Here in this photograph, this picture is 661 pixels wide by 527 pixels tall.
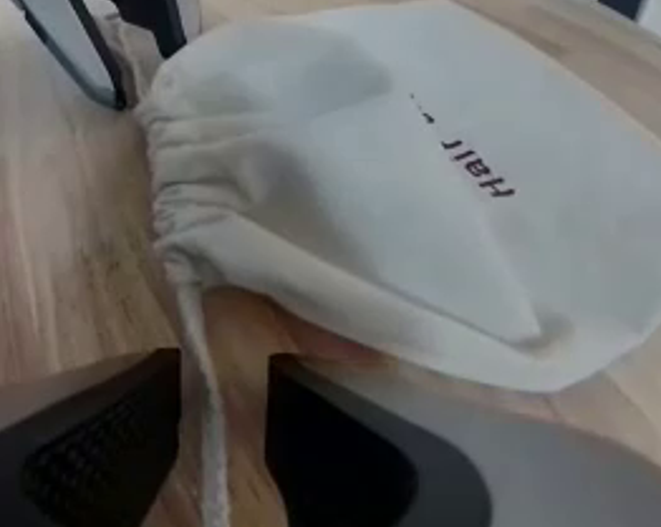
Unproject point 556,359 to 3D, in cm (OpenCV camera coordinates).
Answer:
(7.4, 3.3, 12.5)

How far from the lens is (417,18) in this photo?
0.254m

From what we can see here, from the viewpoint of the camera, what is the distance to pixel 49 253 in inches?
4.98

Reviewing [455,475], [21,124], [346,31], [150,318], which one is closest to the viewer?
[455,475]

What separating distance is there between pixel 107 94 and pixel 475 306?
7.70 inches

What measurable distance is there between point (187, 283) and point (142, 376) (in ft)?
0.154

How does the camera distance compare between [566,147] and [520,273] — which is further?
[566,147]

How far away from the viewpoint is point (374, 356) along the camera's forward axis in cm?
13.4

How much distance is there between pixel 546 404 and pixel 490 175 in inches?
3.90

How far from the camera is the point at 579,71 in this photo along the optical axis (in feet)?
0.790

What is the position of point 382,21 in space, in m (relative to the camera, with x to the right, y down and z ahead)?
(0.046, -0.173, 0.249)

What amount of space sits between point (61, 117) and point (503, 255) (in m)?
0.236

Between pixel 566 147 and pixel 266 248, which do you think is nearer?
pixel 266 248

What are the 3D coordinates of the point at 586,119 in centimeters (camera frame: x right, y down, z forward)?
(15.2, -7.4, 20.1)

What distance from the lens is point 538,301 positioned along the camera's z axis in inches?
5.72

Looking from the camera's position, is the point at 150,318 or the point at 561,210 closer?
the point at 150,318

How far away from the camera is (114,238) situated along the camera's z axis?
13.5cm

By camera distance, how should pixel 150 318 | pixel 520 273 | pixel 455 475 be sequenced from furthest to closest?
pixel 520 273 → pixel 150 318 → pixel 455 475

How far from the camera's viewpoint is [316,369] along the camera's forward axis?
10.7 centimetres

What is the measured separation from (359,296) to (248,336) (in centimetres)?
3.9

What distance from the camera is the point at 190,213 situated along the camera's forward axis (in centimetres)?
13.6

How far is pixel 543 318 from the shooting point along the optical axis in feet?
0.456

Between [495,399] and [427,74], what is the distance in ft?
0.577
